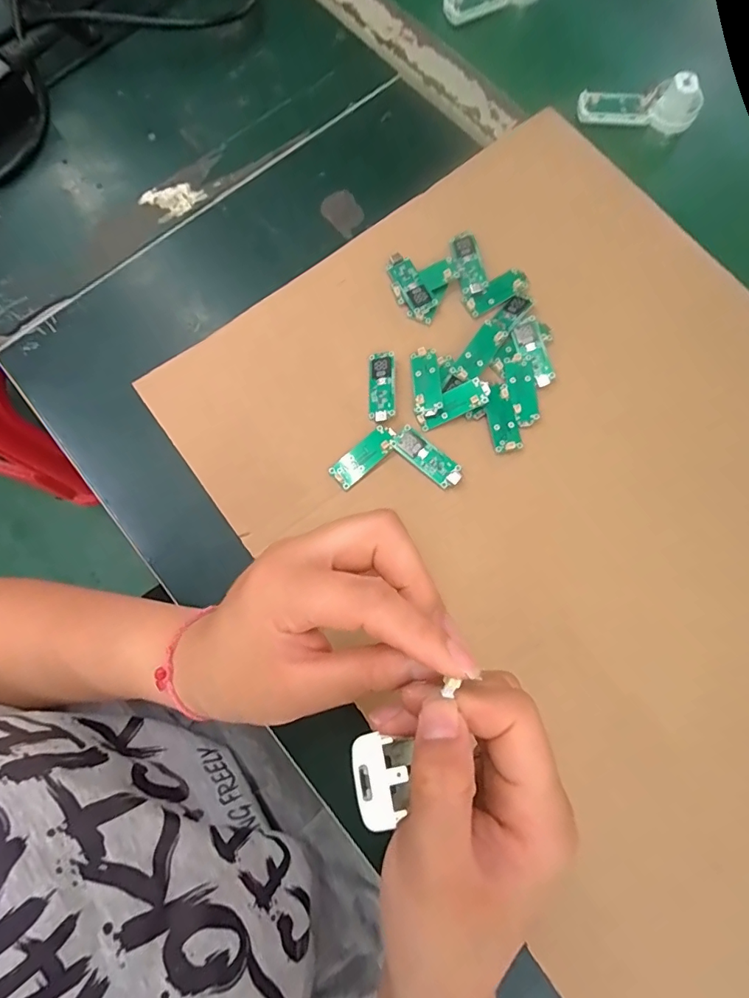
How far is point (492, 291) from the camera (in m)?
0.35
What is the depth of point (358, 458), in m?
0.32
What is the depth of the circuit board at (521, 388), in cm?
33.0
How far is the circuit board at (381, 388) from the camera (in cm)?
33.3
